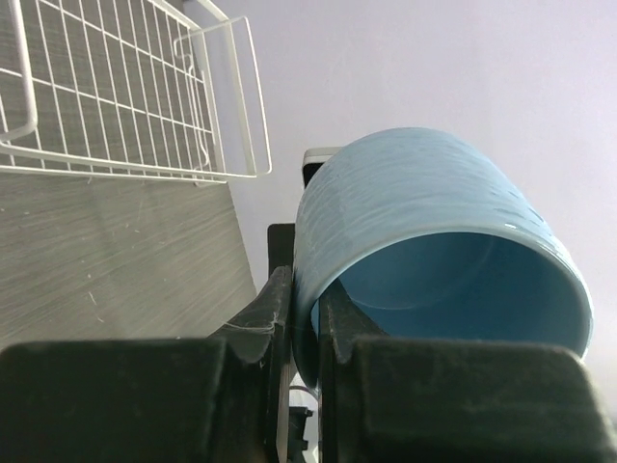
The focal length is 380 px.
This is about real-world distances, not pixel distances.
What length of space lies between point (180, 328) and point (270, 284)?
47.4 centimetres

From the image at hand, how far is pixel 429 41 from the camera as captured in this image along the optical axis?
2.153 feet

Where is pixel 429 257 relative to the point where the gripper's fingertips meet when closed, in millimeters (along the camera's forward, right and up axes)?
(28, 59, 6)

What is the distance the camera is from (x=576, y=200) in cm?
66.6

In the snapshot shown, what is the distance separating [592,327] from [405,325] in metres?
0.072

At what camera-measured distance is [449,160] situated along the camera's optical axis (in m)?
0.127

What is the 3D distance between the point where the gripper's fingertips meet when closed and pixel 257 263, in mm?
702

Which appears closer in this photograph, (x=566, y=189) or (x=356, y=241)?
(x=356, y=241)

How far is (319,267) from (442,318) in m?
0.086

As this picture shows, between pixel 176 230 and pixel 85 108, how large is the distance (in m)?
0.205

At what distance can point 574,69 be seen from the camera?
61.1 cm

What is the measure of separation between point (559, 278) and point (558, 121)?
65.3cm

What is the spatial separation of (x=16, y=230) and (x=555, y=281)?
1.371 ft

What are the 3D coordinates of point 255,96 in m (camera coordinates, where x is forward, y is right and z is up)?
(0.754, -0.106, 0.273)

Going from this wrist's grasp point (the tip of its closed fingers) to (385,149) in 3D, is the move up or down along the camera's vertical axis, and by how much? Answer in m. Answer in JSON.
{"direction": "up", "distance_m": 0.048}

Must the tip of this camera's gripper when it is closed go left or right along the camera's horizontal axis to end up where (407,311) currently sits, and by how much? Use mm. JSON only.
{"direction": "right", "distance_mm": 48}

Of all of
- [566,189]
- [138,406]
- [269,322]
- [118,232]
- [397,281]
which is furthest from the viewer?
[566,189]

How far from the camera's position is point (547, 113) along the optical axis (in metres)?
0.639

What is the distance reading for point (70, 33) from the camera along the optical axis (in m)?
0.440

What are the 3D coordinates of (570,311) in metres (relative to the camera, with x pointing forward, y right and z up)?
(0.121, 0.085, -0.025)

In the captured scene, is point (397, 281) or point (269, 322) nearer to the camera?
point (269, 322)

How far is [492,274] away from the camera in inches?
6.42

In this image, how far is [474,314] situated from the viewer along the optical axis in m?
0.162

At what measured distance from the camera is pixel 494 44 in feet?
2.074

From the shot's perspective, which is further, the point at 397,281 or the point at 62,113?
the point at 62,113

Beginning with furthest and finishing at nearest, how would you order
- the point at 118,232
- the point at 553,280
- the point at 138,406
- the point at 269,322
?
the point at 118,232 > the point at 553,280 > the point at 269,322 > the point at 138,406

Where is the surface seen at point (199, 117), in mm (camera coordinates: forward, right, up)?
(686, -200, 211)
